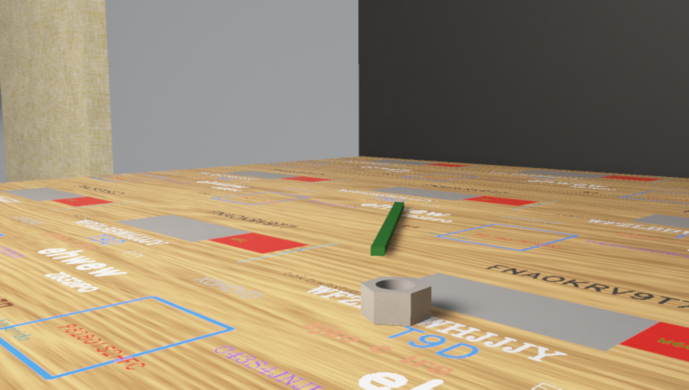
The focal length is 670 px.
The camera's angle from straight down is 83 degrees.
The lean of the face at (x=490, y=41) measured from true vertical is 0 degrees.
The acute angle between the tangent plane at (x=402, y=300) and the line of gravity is 0 degrees.
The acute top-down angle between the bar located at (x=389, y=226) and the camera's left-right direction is 82 degrees.
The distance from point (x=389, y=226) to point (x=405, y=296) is 20.0 cm.
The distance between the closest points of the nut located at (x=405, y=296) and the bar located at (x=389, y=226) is 10.1 cm.
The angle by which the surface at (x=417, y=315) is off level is 90 degrees.
